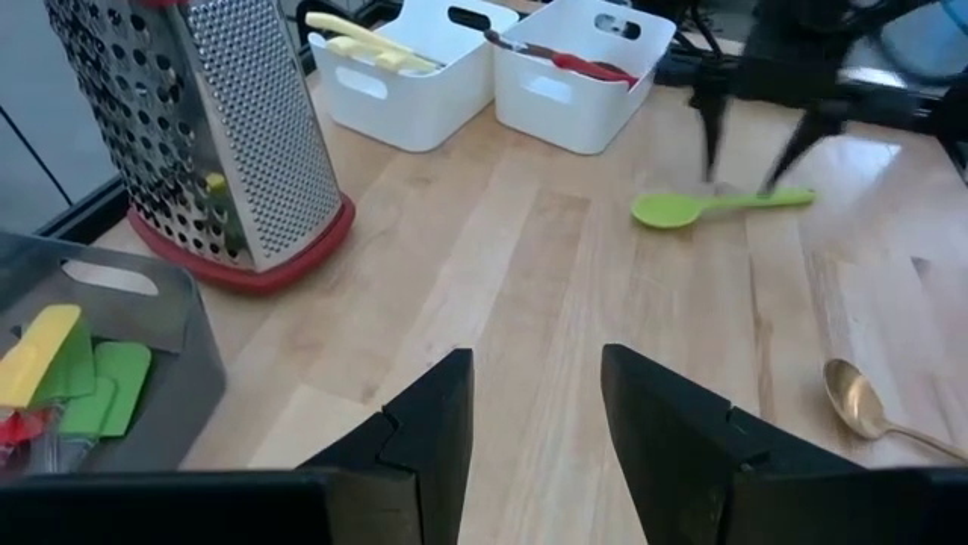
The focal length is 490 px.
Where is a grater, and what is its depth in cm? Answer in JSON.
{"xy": [186, 65], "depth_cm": 23.4}
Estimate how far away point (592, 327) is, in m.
0.342
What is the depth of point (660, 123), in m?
0.546
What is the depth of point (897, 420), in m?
0.310
